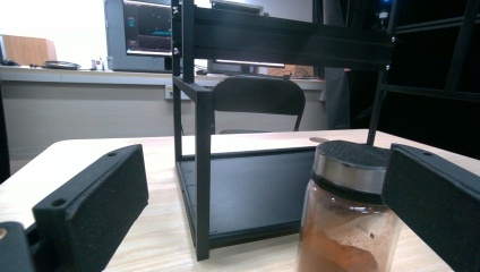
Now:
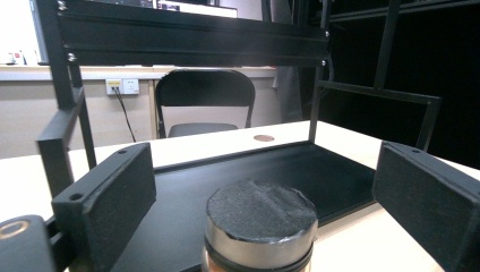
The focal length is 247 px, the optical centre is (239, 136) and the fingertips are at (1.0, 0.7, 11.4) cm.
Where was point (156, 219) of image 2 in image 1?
[235, 190]
